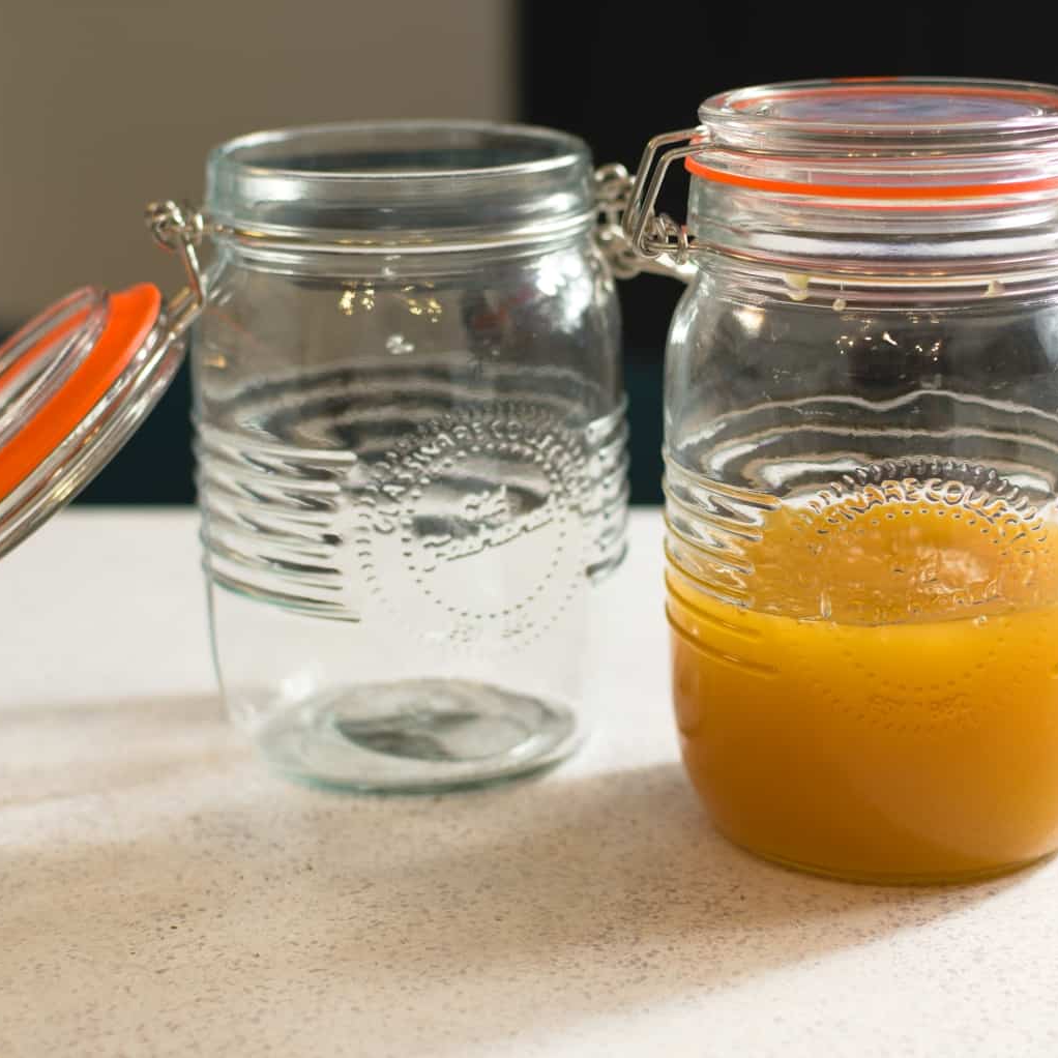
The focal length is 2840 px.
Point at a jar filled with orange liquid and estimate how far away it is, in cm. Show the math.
Pixel: (907, 462)
Edges: (887, 882), (919, 80)
Size in the image = √((919 − 887)² + (882 − 80)²) = 803 px
Real size ≈ 17.7 cm
Distance = focal length × real size ÷ size in the image = 2840 × 17.7 ÷ 803 = 62.6 cm
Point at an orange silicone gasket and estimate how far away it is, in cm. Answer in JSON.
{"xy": [905, 189], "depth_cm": 60.1}
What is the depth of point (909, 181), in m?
0.602
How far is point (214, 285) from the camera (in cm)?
70.5
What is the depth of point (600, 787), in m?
0.698
